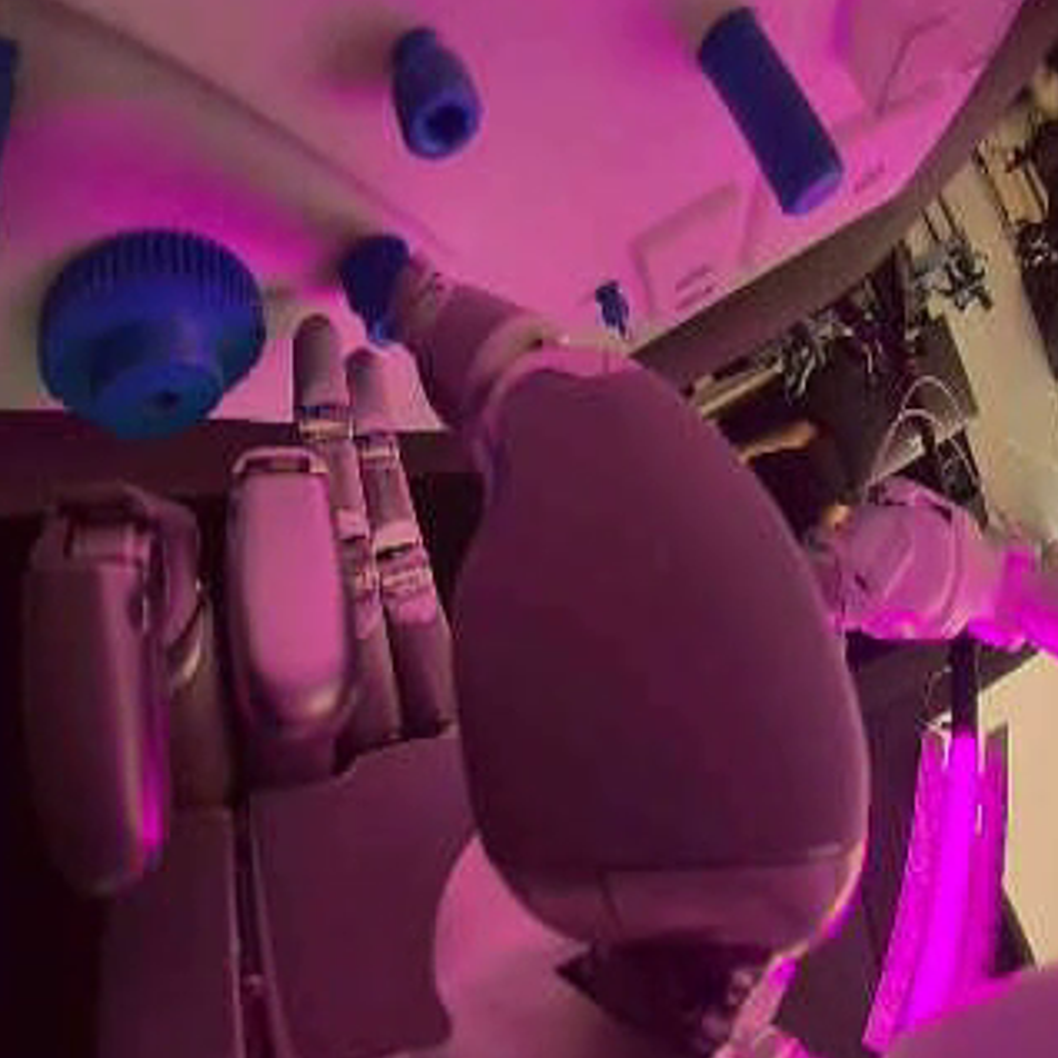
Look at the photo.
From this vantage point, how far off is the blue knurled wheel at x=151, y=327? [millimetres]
About 86mm

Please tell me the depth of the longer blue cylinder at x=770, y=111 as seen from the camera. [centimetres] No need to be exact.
About 7cm

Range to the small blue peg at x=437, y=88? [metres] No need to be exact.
About 0.06m

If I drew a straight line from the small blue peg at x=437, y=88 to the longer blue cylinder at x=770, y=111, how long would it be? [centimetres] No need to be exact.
About 7cm

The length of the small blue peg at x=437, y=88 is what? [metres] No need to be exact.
About 0.02m

